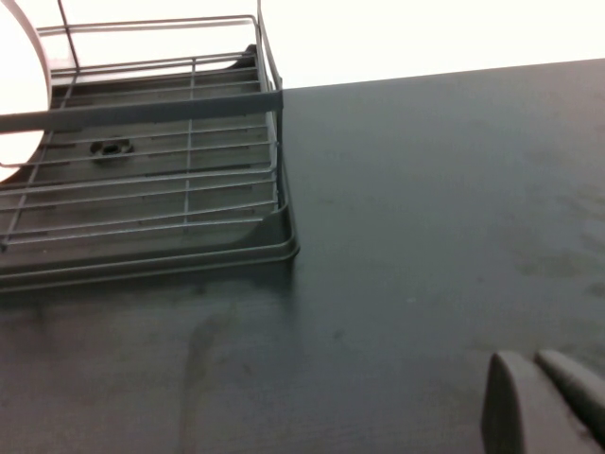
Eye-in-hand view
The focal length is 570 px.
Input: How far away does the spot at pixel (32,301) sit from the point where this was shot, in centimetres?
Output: Roughly 36.9 centimetres from the viewpoint.
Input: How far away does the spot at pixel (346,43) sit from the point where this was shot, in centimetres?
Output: The spot at pixel (346,43) sits about 60.9 centimetres away.
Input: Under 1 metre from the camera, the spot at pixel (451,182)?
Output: Yes
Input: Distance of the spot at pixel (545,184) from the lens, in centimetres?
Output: The spot at pixel (545,184) sits about 45.3 centimetres away.
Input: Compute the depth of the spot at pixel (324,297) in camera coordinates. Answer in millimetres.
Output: Somewhere near 368 millimetres.
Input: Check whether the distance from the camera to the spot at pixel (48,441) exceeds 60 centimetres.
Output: No
